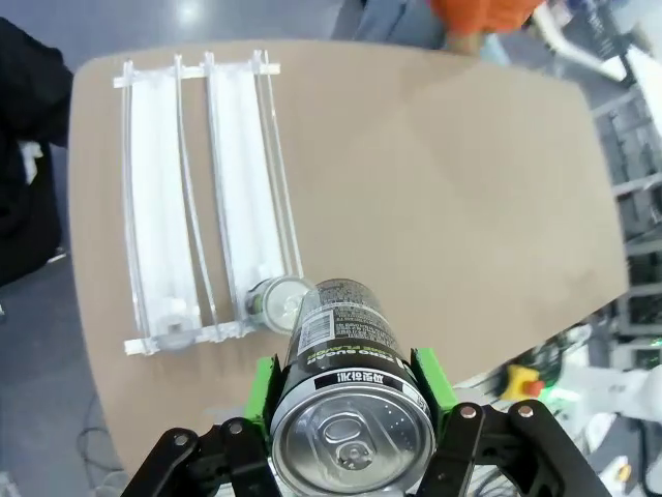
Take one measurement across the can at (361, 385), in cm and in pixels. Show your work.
Actual span: about 4.0 cm
Edge pixels: (283, 390), (416, 383)
Span in pixels = sqrt((416 - 283)^2 + (390 - 383)^2) = 133 px
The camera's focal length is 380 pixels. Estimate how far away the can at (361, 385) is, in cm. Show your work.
Distance from the camera = focal length * actual span / span in pixels = 380 * 4.0 / 133 = 11.4 cm
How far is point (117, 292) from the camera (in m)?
0.412
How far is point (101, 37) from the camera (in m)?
1.214
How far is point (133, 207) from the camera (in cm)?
42.9
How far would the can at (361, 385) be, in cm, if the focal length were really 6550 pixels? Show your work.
Distance from the camera = focal length * actual span / span in pixels = 6550 * 4.0 / 133 = 197.0 cm
